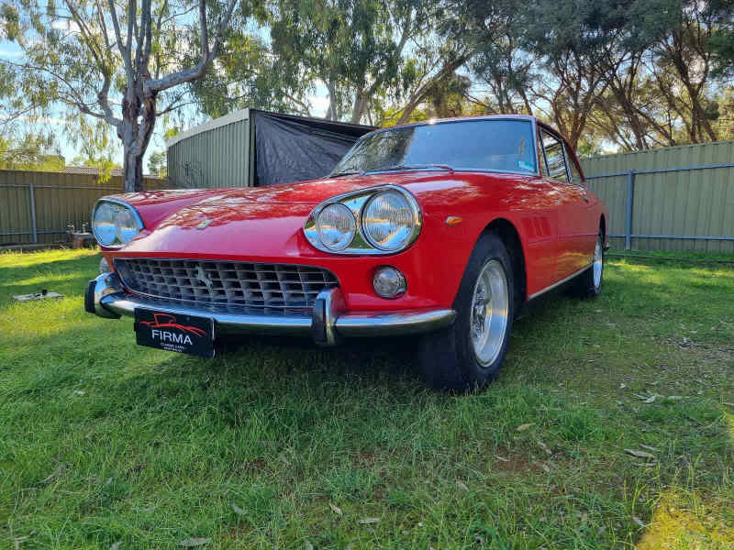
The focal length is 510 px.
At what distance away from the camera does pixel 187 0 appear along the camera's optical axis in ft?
42.8

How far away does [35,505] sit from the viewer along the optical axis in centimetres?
159

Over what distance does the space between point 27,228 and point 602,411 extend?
14663 mm

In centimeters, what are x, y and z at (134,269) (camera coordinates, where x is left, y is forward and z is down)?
(113, 250, -2)

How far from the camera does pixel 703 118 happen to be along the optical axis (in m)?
15.1

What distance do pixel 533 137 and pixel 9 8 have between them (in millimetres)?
14634

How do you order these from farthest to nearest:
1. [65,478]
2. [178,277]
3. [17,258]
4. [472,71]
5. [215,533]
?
[472,71] > [17,258] > [178,277] > [65,478] > [215,533]

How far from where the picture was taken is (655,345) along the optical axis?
3154 millimetres

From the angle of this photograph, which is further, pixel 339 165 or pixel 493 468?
pixel 339 165

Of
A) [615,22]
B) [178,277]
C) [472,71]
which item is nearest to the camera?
[178,277]

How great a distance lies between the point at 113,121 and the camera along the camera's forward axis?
501 inches

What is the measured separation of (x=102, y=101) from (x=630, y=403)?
1418 cm

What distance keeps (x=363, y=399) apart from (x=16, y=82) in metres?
14.6

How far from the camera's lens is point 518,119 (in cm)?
327

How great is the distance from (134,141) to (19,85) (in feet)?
11.5

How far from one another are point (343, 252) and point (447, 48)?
17.8m

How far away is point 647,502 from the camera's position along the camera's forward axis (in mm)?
1519

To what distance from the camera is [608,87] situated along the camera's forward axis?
52.9 feet

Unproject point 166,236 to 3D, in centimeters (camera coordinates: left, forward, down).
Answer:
(91, 232, -17)

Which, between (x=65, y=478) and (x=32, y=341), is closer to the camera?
(x=65, y=478)

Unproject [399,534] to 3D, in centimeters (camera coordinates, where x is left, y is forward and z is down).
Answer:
(-9, 142, 72)

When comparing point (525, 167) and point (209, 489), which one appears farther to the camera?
point (525, 167)

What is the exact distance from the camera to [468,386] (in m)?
2.22
